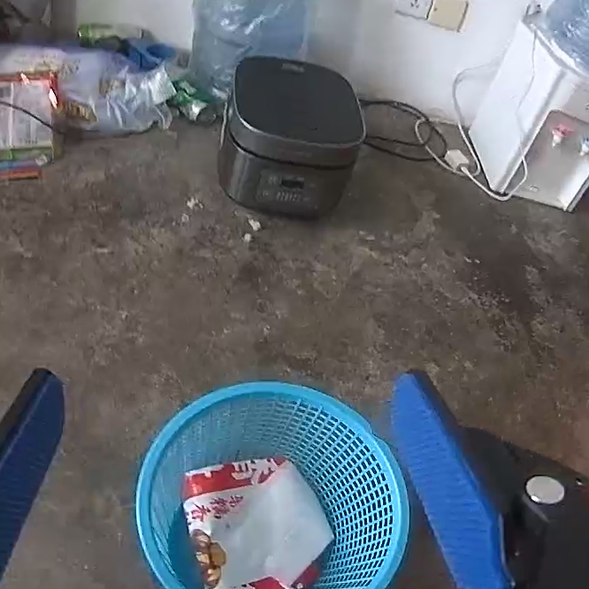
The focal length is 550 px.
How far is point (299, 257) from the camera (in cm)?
94.0
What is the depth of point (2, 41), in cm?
119.6
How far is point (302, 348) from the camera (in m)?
0.81
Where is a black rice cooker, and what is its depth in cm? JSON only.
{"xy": [290, 136], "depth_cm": 85.4}
